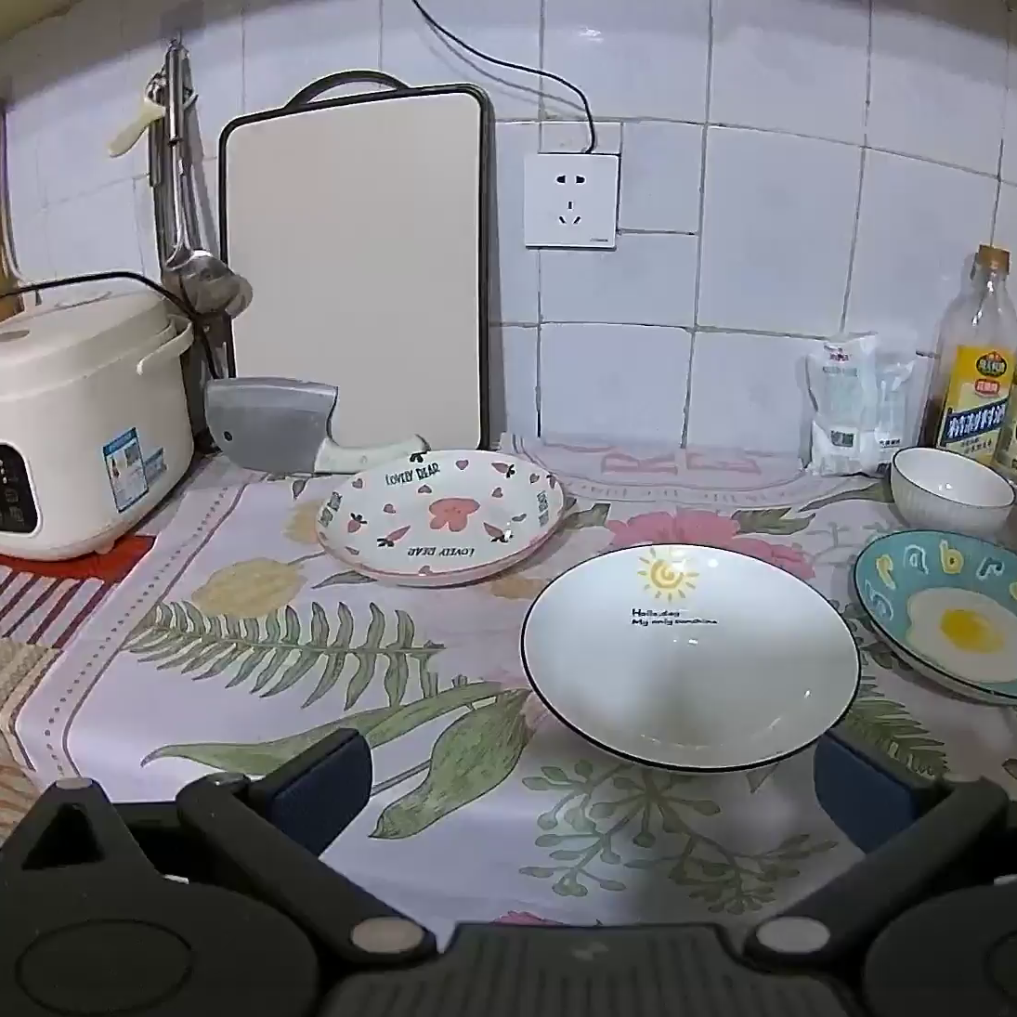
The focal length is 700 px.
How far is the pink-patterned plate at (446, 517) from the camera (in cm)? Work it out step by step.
Physical size ~ 19.7 cm
Edge pixels: (318, 518), (559, 518)
Size in pixels = 559 - 318 = 241 px
Distance = focal length * physical size / size in pixels = 700 * 19.7 / 241 = 57.2 cm
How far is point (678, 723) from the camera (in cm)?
39.6
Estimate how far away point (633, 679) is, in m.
0.42
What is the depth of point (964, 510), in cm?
51.2
